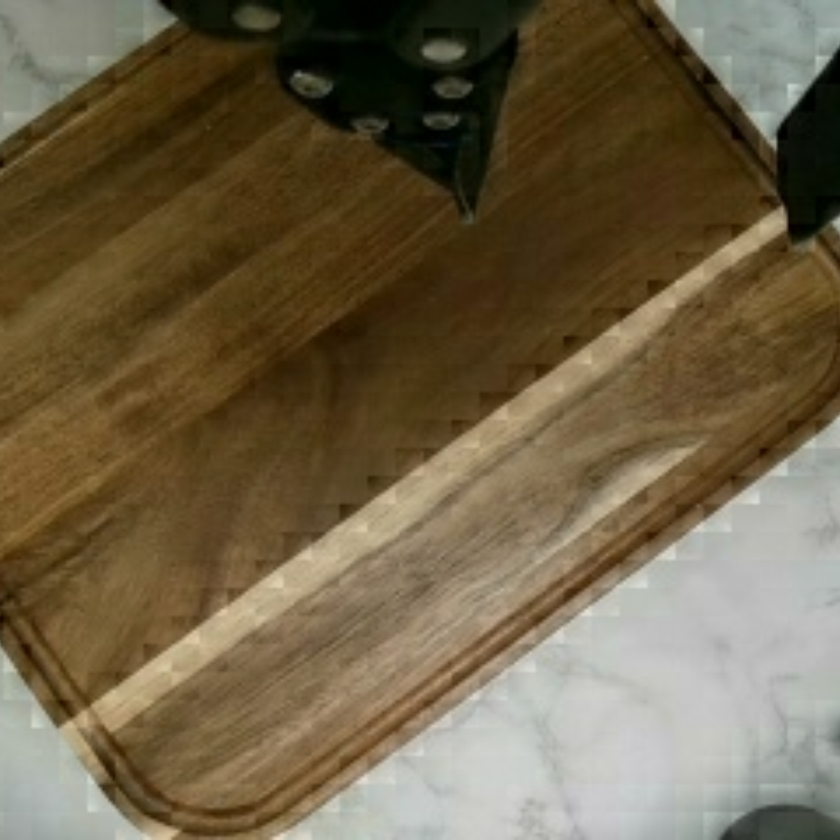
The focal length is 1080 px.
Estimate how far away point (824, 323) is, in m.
0.474
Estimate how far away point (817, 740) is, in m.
0.464
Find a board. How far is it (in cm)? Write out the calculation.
Position in the image: (334, 456)
Endpoints: (141, 50), (554, 628)
Apparent size = √((554 − 141)² + (628 − 50)²) = 710 px
Actual size ≈ 31.5 cm
Depth = focal length × actual size ÷ apparent size = 1080 × 31.5 ÷ 710 = 47.9 cm
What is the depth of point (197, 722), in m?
0.450
